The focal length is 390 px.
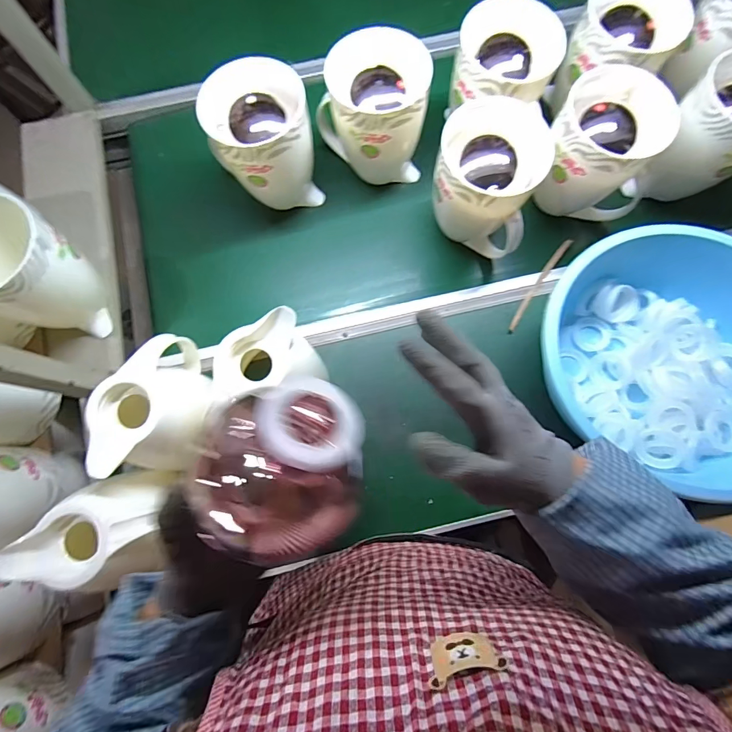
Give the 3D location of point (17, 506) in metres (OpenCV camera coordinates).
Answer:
(-0.471, 0.190, 0.531)

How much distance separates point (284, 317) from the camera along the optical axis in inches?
18.79

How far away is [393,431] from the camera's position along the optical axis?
648 mm

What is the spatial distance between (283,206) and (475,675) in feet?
2.27

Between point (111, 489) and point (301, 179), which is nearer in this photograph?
point (111, 489)

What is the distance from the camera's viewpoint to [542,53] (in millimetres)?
596

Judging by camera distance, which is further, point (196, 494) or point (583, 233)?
point (583, 233)

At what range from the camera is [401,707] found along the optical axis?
215 mm

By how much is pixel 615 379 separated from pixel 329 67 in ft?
2.10

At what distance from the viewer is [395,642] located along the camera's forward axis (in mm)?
254

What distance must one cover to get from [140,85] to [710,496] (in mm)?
1659

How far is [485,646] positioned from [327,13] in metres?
1.65

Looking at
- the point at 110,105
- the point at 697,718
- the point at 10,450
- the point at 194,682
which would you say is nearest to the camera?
the point at 697,718

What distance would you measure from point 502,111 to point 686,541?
595 mm

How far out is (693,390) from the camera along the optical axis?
0.56 metres

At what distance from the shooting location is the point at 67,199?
70.0 cm

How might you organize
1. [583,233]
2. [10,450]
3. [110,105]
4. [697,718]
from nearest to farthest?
[697,718], [10,450], [583,233], [110,105]

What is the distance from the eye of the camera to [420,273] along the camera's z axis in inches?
28.36

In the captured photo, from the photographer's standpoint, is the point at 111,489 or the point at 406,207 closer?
the point at 111,489

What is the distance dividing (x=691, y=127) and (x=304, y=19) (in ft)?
4.00

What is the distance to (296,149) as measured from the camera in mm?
600

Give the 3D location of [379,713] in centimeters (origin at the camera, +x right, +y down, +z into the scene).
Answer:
(0.7, 18.9, 21.3)

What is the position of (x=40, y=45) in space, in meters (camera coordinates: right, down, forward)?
(-0.554, -0.544, 0.666)
